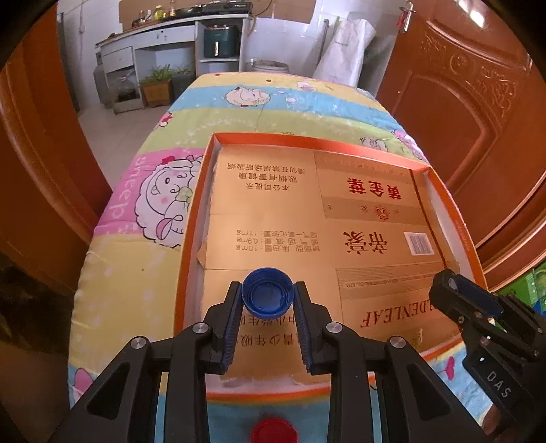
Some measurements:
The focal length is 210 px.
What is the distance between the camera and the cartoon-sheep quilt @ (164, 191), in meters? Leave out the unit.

0.191

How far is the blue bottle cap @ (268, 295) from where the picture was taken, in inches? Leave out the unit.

4.7

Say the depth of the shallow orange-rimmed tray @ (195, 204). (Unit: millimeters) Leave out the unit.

149

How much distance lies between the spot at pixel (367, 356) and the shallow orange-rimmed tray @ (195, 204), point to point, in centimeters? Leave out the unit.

14.2

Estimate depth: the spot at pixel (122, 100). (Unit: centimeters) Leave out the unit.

122.3

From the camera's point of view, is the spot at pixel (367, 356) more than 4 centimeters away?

Yes.

